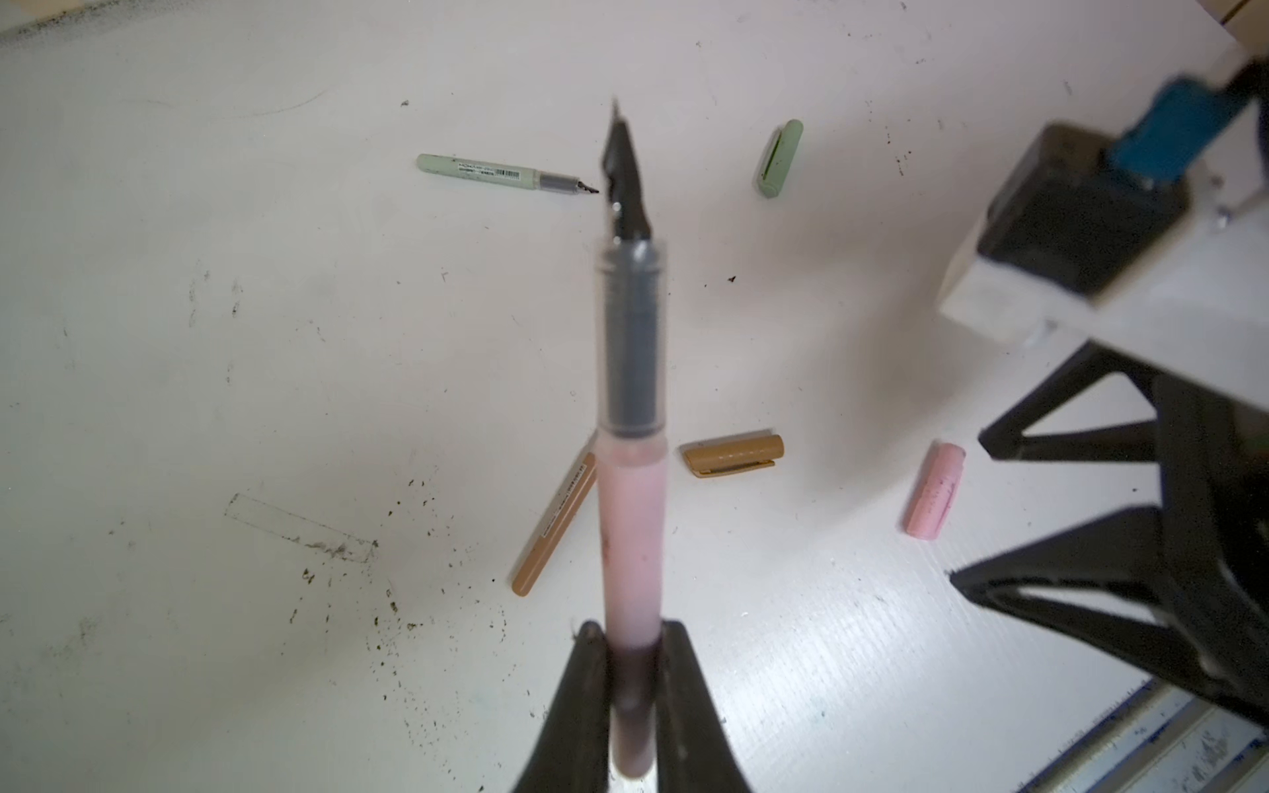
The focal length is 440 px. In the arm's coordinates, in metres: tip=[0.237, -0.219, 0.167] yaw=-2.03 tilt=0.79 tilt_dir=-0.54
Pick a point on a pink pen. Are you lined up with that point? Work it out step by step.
Pink pen: at (631, 521)
Spot straight below the gripper: (634, 645)
Gap right in the picture ≈ -0.002 m
Gap up in the picture ≈ 0.022 m
Picture right, in the arm's axes = (cos(yaw), sin(yaw)) = (cos(-2.03), sin(-2.03)) = (-0.443, -0.896)
Picture up, in the arm's axes = (-sin(yaw), cos(yaw)) = (0.896, -0.443)
Move = gap right × picture right + gap up × picture up = -0.002 × (-0.443, -0.896) + 0.022 × (0.896, -0.443) = (0.021, -0.008) m
New position = tip + move = (0.237, -0.219) + (0.021, -0.008) = (0.258, -0.227) m
Distance to move = √(0.021² + (-0.008)²) = 0.022 m
Lined up (within 0.02 m)? 0.022 ≥ 0.02, so no
